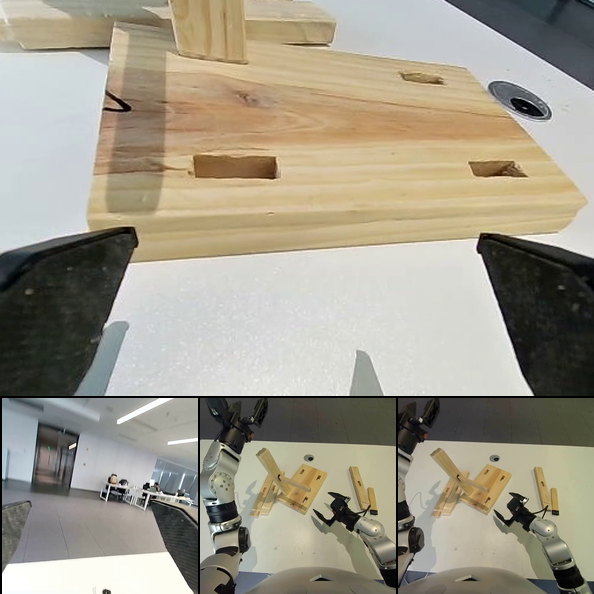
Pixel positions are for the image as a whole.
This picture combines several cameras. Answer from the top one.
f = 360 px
the board at (322, 150) estimated length: 235 mm.
